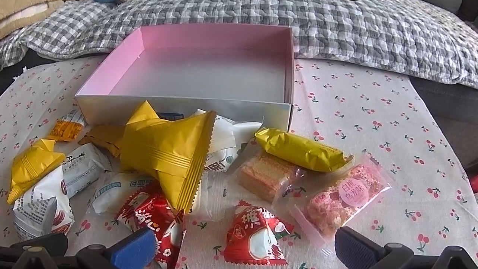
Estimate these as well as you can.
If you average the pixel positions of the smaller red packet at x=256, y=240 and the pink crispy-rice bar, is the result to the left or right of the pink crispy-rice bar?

Left.

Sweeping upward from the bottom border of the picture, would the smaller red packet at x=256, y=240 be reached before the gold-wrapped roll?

Yes.

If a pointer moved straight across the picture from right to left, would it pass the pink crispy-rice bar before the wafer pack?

Yes.

